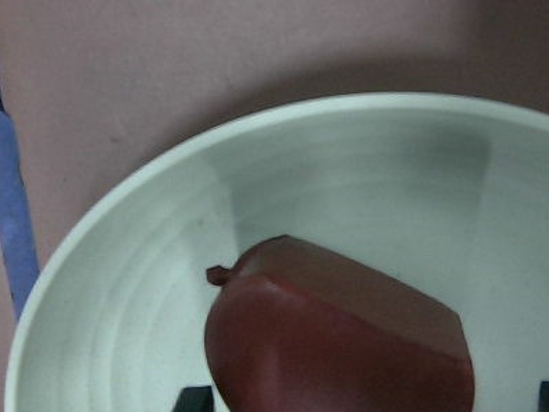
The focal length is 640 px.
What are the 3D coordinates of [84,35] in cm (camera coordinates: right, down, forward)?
(-4.7, -4.2, 16.1)

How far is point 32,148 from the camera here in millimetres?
174

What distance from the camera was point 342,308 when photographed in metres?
0.14

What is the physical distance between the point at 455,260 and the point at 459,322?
0.052 feet

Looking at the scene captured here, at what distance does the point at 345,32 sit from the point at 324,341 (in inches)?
2.81

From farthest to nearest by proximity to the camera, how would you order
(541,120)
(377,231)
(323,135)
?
(377,231)
(323,135)
(541,120)

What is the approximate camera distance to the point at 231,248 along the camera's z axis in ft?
0.57

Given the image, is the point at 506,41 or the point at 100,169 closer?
the point at 506,41

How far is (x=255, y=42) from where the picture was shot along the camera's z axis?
155 mm

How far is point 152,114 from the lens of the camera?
0.545 ft

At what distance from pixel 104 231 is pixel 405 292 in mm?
75

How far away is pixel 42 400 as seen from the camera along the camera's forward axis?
178 millimetres

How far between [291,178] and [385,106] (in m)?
0.04

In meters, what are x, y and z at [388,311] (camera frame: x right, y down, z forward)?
(0.026, 0.024, 0.149)

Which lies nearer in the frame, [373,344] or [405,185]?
[373,344]

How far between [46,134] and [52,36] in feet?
0.08

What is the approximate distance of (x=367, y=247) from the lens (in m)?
0.17

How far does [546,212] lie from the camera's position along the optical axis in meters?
0.15

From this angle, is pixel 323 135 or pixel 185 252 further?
pixel 185 252

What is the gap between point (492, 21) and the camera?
0.14 metres

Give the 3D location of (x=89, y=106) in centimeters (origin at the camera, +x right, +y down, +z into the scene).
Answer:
(-4.7, -2.5, 16.8)

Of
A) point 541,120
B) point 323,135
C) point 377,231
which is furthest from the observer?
point 377,231

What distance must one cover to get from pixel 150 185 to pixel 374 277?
0.06 metres
